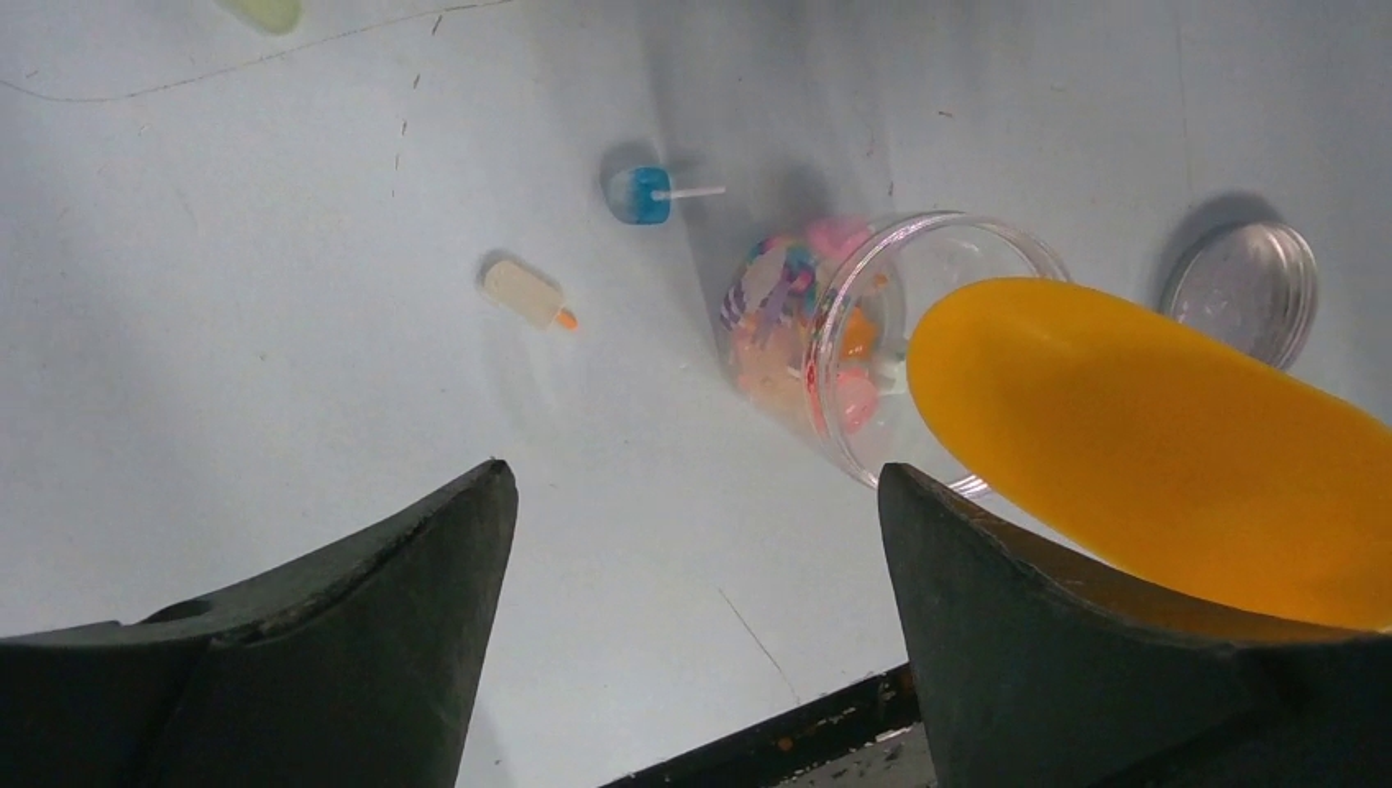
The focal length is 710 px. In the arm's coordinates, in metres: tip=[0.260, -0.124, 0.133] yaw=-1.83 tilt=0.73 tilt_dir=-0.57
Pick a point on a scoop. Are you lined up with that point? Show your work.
Scoop: pixel (1190, 460)
Where the gripper would land if lowered vertically: (606, 379)
Offset right in the image ~ 0.120 m
Offset up in the image ~ -0.001 m
Image right, in the arm's axes = (cos(yaw), sin(yaw)) = (cos(-1.83), sin(-1.83)) = (-0.256, -0.967)
Image up, in the arm's axes = (-sin(yaw), cos(yaw)) = (0.967, -0.256)
Move = offset right * image right + offset up * image up = 0.120 * (-0.256, -0.967) + (-0.001) * (0.967, -0.256) = (-0.032, -0.116) m
Target = tip + move = (0.260, -0.124) + (-0.032, -0.116) = (0.228, -0.240) m
Length of the move = sqrt((-0.032)**2 + (-0.116)**2) = 0.120 m
Lined up (within 0.02 m)? 0.120 >= 0.02, so no
